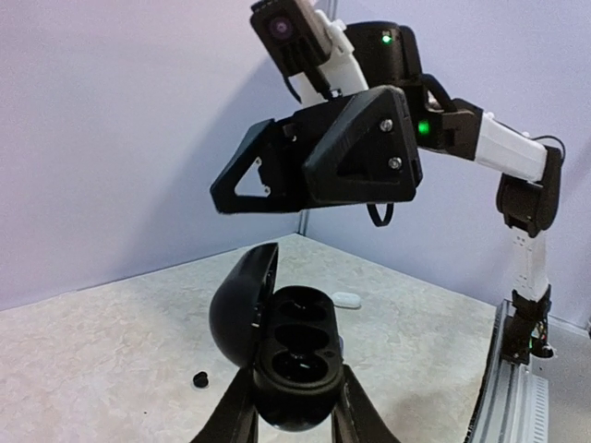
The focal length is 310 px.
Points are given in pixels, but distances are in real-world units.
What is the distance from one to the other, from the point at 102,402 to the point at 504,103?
3.461 ft

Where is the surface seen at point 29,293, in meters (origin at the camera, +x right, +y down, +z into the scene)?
(-0.535, 0.154, 0.469)

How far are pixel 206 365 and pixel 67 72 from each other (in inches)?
22.54

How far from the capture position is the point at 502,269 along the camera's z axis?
734mm

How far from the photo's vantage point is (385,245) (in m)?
0.965

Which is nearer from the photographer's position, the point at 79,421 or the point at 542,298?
the point at 79,421

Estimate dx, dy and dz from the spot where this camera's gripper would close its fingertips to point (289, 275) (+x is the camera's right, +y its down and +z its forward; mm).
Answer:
(-9, 93, 684)

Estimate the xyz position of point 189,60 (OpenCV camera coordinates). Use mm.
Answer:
(-237, -360, 635)

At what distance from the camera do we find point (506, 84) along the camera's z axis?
661 mm

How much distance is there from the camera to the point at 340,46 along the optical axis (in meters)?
0.182

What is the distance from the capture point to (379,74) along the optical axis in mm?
234

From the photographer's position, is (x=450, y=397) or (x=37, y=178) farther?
(x=37, y=178)

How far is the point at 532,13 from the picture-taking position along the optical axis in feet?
1.828

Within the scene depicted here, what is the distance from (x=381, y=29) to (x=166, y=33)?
0.550 metres

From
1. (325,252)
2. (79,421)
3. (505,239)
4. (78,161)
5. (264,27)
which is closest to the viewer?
(264,27)

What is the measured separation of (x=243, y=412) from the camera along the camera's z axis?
0.069 meters

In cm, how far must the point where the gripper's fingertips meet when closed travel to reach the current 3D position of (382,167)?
11.9

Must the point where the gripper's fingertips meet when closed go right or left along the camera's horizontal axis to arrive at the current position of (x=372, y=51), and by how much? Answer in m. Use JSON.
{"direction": "right", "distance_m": 0.065}

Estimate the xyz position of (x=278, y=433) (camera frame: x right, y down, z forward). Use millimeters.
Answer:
(-18, 273, 332)

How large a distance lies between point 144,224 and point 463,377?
72.5 cm

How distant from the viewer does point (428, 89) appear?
26.1cm

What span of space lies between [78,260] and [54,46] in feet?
1.413

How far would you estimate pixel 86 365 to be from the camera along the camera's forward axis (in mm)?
366

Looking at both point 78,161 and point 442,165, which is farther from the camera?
point 442,165

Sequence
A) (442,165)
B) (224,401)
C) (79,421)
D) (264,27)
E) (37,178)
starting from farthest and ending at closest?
(442,165) > (37,178) > (79,421) > (264,27) > (224,401)

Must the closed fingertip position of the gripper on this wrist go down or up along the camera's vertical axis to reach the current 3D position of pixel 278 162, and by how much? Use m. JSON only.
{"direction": "up", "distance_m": 0.087}

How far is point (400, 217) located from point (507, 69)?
54.7 centimetres
